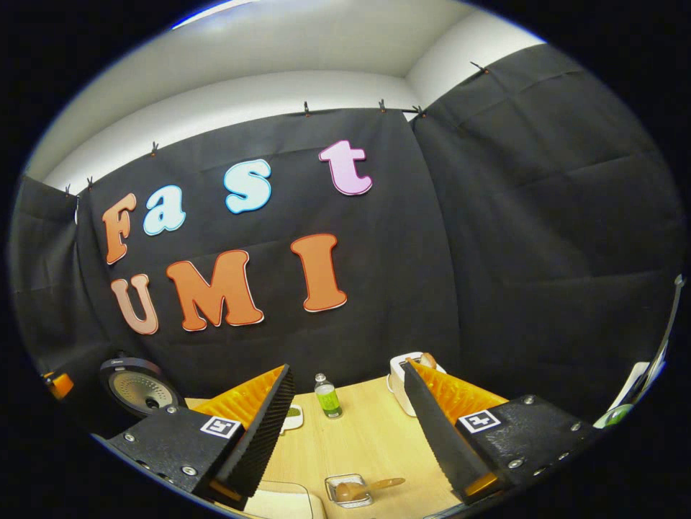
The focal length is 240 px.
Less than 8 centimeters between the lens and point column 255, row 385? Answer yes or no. no
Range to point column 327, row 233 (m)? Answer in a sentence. Point column 327, row 233 appears at a camera distance of 0.863 meters.
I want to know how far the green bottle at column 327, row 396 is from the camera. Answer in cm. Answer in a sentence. From the lens, the green bottle at column 327, row 396 is about 57.0 centimeters away.
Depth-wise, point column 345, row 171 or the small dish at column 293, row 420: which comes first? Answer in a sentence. Depth-wise, of point column 345, row 171 and the small dish at column 293, row 420, the nearer is the small dish at column 293, row 420.
